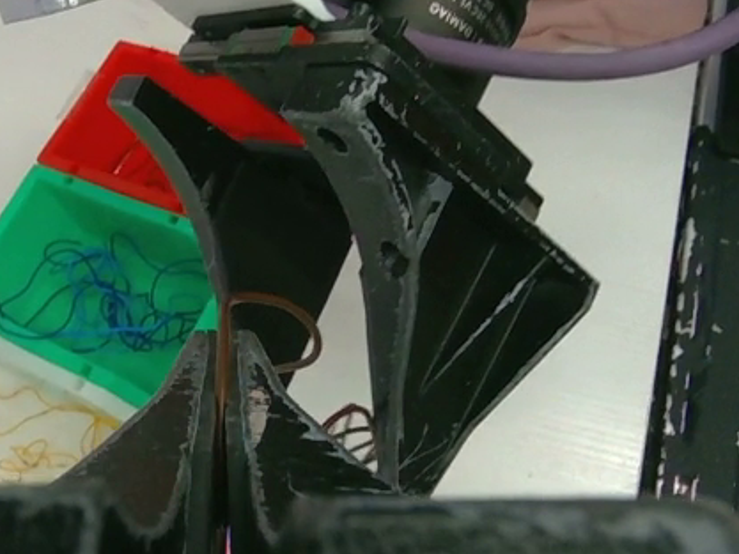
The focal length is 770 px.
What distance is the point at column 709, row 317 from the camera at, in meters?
Relative to the camera, the point at column 709, row 317 sits at a depth of 0.521 meters.

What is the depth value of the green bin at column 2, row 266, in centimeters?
The camera is separated from the green bin at column 2, row 266 by 50.2 centimeters.

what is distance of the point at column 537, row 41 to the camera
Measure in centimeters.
The range from the camera to the point at column 537, row 41 is 61.1 centimeters.

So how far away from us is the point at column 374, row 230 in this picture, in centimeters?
The distance from the camera to the point at column 374, row 230 is 17.6 centimeters.

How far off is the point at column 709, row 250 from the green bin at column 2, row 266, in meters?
The vector from the green bin at column 2, row 266 to the point at column 709, row 250 has a length of 0.474 meters.

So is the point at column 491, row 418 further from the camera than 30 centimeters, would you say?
yes

